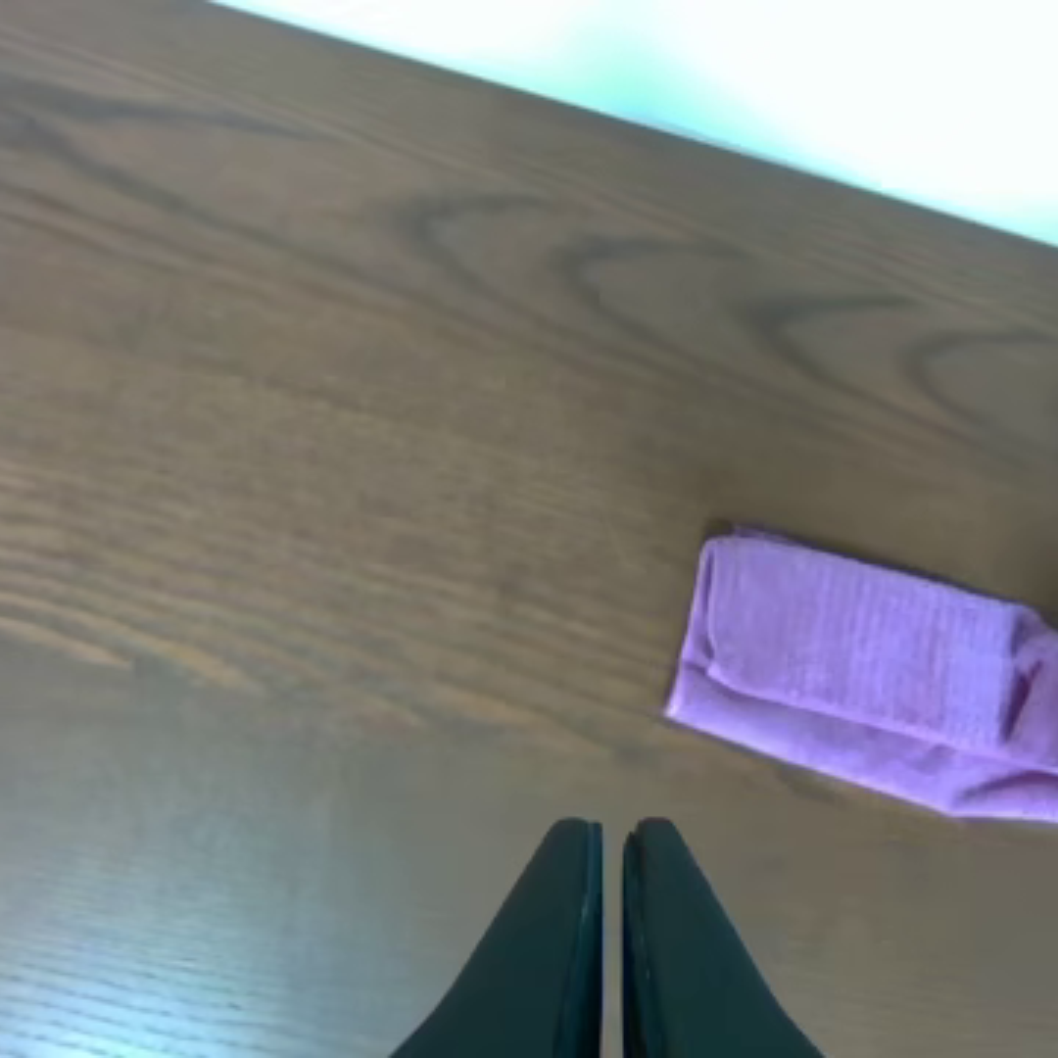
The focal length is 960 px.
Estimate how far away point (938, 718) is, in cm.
47.0
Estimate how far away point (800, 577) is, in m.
0.479
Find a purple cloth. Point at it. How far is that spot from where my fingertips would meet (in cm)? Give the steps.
Where the fingertips would meet: at (597, 867), depth: about 9.5 cm
Purple cloth: at (883, 677), depth: about 47.2 cm
Ahead = object depth - fingertip depth = 47.2 - 9.5 = 37.7 cm
Right of the fingertips: about 13.7 cm
Down from the fingertips: about 4.0 cm
Total distance = sqrt(ahead^2 + right^2 + down^2) = sqrt(37.7^2 + 13.7^2 + 4.0^2) = 40.3 cm
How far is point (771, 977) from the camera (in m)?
0.439
